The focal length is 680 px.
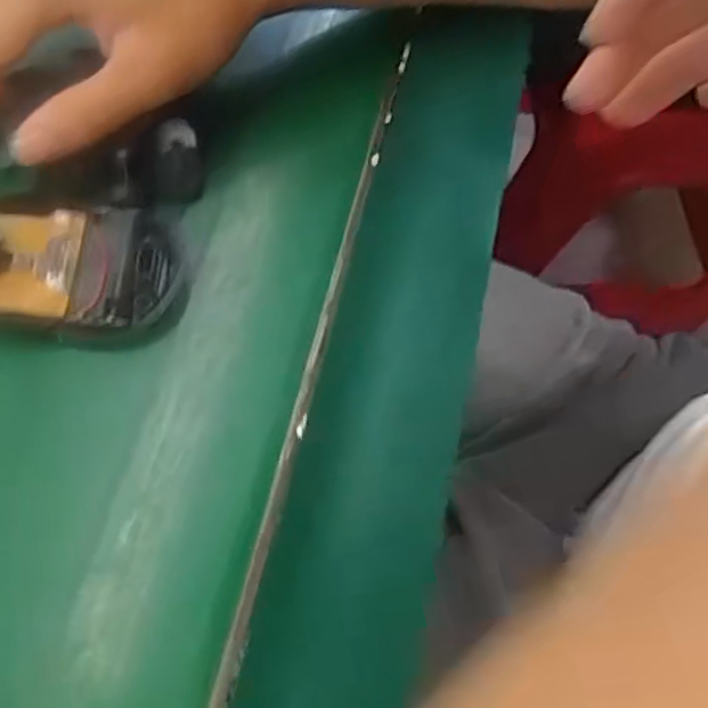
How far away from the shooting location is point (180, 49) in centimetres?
23.9

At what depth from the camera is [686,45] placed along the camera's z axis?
0.199 metres

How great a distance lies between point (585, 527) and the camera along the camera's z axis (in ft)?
1.312

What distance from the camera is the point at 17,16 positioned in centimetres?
21.9

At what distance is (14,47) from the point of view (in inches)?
8.88

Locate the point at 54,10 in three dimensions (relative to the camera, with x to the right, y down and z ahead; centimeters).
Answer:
(-10.5, -12.1, 22.0)

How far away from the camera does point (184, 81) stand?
0.814 ft

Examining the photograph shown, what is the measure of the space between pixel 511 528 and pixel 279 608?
0.608 feet

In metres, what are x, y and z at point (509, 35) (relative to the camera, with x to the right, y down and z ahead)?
(0.067, -0.147, 0.335)

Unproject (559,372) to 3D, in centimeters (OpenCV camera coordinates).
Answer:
(11.4, 1.0, 44.4)

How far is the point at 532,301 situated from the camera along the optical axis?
49.0 cm

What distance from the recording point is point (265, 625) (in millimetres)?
222

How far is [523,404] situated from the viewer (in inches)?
17.17
